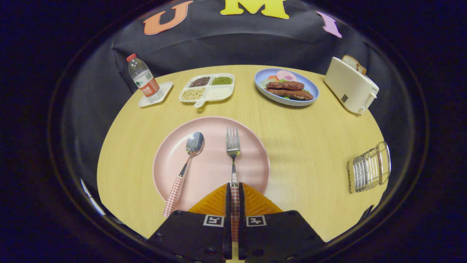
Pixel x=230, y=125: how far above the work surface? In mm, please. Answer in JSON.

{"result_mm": 23}

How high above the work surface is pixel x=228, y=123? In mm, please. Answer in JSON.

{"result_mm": 25}

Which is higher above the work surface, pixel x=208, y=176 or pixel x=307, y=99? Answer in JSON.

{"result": "pixel x=307, y=99"}

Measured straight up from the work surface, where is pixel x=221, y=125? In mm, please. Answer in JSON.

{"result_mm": 18}

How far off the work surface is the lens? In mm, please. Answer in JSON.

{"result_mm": 205}

